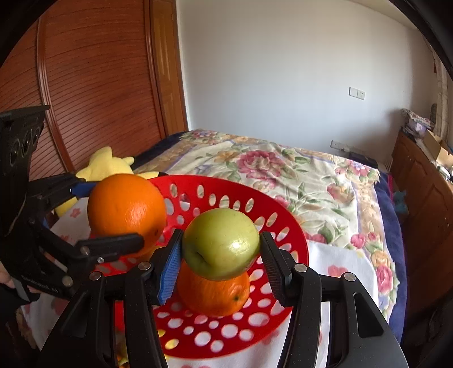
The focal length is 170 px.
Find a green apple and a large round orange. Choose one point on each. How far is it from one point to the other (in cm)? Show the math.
Green apple: at (220, 240), depth: about 9.1 cm
Large round orange: at (124, 203), depth: about 12.1 cm
Gap across the image: about 7.7 cm
Depth gap = 12.1 - 9.1 = 3.0 cm
Distance = sqrt(gap across the image^2 + depth gap^2) = sqrt(7.7^2 + 3.0^2) = 8.3 cm
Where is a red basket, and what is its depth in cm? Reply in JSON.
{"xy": [189, 335], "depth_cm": 12.4}
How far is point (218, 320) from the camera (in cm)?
15.2
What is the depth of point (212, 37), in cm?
135.8
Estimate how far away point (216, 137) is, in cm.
118.5
